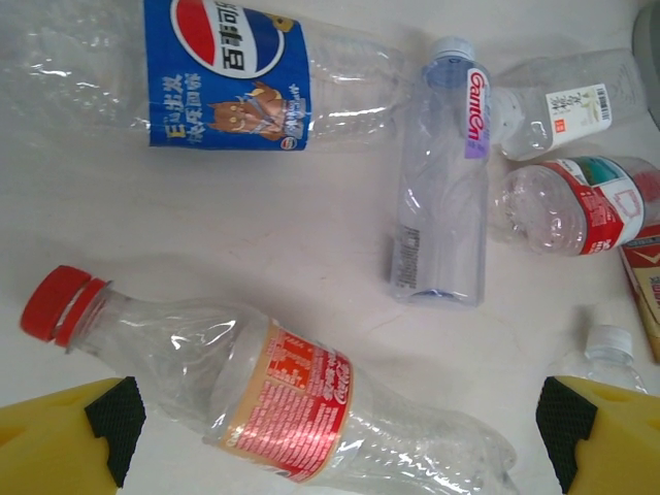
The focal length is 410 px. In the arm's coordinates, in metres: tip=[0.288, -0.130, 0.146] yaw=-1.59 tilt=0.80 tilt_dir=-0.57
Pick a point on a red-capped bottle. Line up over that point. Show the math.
Red-capped bottle: at (258, 397)
Where the gripper would land: (245, 372)
Error right in the image ~ 0.005 m
Error up in the image ~ -0.010 m
Image right, in the arm's axes = (cos(yaw), sin(yaw)) = (cos(-1.59), sin(-1.59)) = (-0.019, -1.000)
Image up, in the arm's axes = (-sin(yaw), cos(yaw)) = (1.000, -0.019)
Move = error right * image right + error up * image up = 0.005 * (-0.019, -1.000) + (-0.010) * (1.000, -0.019) = (-0.010, -0.005) m
Goal = tip + move = (0.288, -0.130) + (-0.010, -0.005) = (0.278, -0.135) m
Length of the move = sqrt((-0.010)**2 + (-0.005)**2) = 0.011 m
Lined up before moving (within 0.02 m)? 0.011 < 0.02, so yes
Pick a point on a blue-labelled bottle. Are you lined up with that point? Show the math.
Blue-labelled bottle: at (227, 73)
Where the gripper would land: (245, 372)
Error right in the image ~ -0.012 m
Error up in the image ~ 0.132 m
Image right, in the arm's axes = (cos(yaw), sin(yaw)) = (cos(-1.59), sin(-1.59)) = (-0.019, -1.000)
Image up, in the arm's axes = (-sin(yaw), cos(yaw)) = (1.000, -0.019)
Move = error right * image right + error up * image up = -0.012 * (-0.019, -1.000) + 0.132 * (1.000, -0.019) = (0.132, 0.009) m
Goal = tip + move = (0.288, -0.130) + (0.132, 0.009) = (0.420, -0.121) m
Length of the move = sqrt(0.132**2 + 0.009**2) = 0.132 m
Lined up (within 0.02 m)? 0.132 >= 0.02, so no
